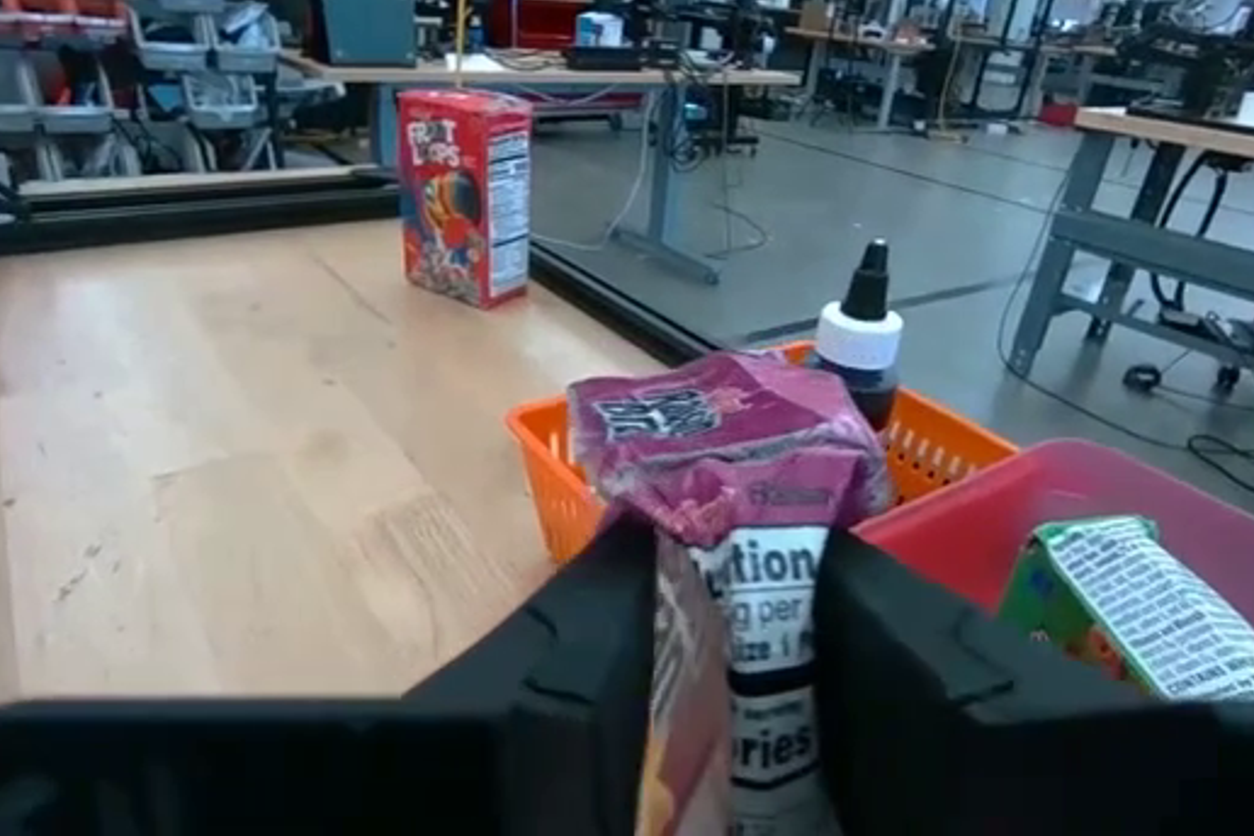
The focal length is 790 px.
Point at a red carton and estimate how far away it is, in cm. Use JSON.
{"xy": [465, 127], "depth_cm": 44.4}
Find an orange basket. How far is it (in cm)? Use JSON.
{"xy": [944, 448], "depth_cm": 30.0}
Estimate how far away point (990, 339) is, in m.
2.83
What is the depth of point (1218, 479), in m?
2.07
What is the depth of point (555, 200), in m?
3.92
